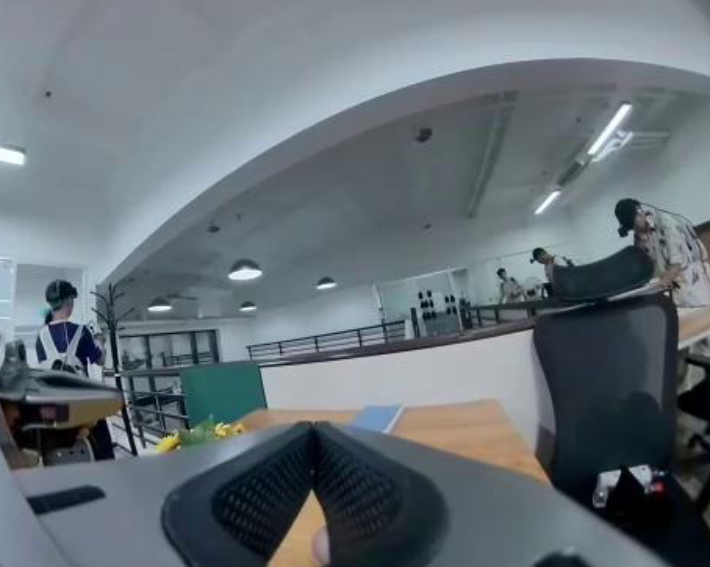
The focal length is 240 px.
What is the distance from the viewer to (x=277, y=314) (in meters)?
5.172

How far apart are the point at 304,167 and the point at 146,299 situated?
4.176 meters

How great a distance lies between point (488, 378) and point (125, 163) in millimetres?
3949

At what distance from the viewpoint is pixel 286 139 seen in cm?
115.1

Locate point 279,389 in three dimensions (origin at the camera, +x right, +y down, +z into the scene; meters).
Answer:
(-0.330, 0.476, 0.946)

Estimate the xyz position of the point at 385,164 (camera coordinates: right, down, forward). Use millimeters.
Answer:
(485, -1764, 3402)

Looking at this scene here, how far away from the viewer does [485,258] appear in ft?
15.076

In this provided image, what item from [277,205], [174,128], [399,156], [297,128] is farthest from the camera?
[277,205]

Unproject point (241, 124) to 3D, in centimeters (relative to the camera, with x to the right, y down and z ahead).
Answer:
(-69.3, -106.8, 128.8)

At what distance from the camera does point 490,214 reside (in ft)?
15.360

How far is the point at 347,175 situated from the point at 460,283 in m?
2.998

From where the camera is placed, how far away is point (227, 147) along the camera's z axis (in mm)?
1304

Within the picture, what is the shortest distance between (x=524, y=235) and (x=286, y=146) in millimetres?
5030

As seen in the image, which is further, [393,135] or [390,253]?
[390,253]

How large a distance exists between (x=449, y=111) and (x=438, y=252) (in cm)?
271.0

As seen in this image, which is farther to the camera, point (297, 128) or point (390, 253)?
point (390, 253)

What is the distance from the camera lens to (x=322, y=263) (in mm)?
5219

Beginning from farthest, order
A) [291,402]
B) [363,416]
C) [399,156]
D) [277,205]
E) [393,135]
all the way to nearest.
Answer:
[277,205], [399,156], [393,135], [291,402], [363,416]

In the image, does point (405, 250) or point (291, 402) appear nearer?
point (291, 402)

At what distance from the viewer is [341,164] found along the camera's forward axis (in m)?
3.217

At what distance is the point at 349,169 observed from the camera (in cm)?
334.7

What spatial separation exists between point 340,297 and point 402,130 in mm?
3287

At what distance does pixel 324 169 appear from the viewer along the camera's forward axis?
3.226 meters
